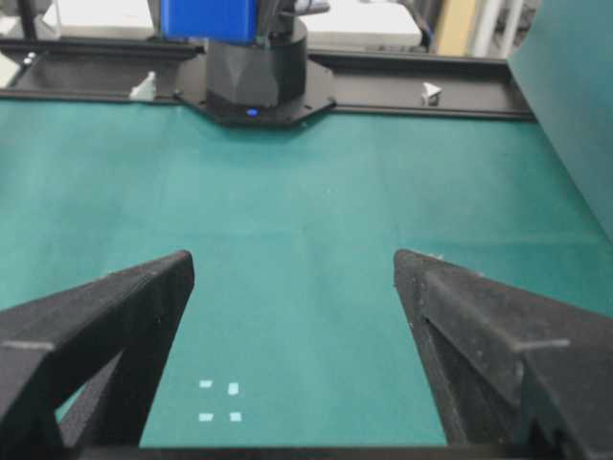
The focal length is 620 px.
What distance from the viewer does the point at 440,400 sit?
0.13 m

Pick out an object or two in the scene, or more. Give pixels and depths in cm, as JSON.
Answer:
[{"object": "black rail", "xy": [421, 96], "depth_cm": 78.6}]

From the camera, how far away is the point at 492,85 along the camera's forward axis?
83.7cm

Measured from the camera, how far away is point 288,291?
1.703 feet

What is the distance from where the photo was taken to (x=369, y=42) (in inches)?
39.24

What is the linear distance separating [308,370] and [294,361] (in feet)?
0.04

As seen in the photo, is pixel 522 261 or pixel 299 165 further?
pixel 299 165

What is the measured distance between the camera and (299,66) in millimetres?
715

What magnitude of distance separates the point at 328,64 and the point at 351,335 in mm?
466

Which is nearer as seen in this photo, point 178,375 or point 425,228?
point 178,375

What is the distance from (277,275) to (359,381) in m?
0.12

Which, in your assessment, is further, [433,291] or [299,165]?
[299,165]

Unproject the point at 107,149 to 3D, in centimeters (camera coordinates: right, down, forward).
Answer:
(-20.3, -9.4, 65.2)

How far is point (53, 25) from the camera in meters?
0.83

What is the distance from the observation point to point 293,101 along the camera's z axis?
72.6cm

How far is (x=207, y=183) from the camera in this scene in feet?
2.05

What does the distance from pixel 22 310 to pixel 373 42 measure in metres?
0.96

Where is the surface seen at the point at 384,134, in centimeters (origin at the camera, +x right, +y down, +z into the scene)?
(9.6, -12.3, 72.8)
